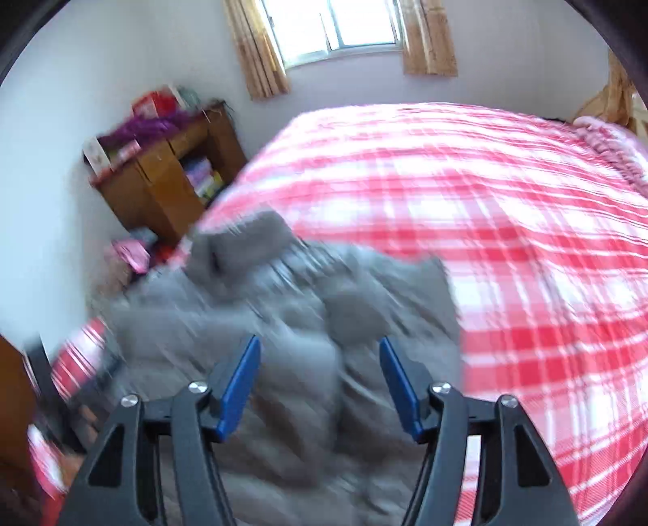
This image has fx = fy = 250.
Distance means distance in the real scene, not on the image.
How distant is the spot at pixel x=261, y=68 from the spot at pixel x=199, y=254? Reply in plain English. Estimated: 1.814 m.
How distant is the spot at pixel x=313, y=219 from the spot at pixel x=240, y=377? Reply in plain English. Estimated: 0.317 m.
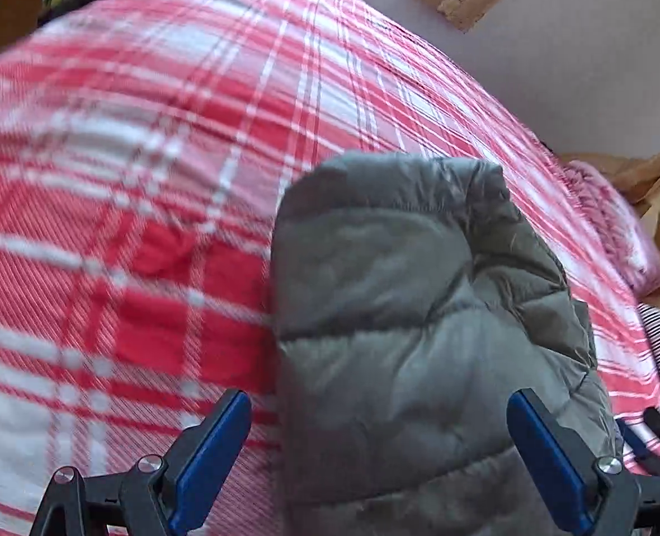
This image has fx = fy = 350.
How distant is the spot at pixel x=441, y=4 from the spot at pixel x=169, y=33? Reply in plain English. Estimated: 1.761 m.
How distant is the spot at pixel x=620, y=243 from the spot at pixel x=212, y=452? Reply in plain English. Estimated: 1.404 m.
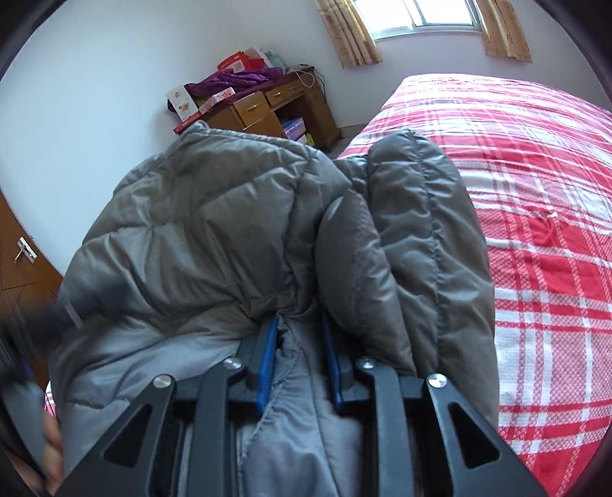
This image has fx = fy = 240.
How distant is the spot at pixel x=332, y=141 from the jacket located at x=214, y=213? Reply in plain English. Estimated: 1.946 m.
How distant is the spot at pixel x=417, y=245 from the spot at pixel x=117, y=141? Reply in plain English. Estimated: 1.614 m.
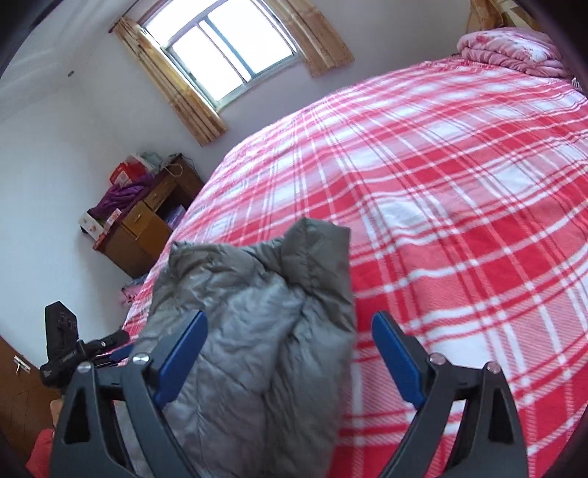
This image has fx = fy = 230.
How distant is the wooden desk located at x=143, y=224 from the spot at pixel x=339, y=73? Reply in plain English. Estimated: 1.985 m.
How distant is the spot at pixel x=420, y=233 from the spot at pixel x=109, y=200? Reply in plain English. Estimated: 1.927 m.
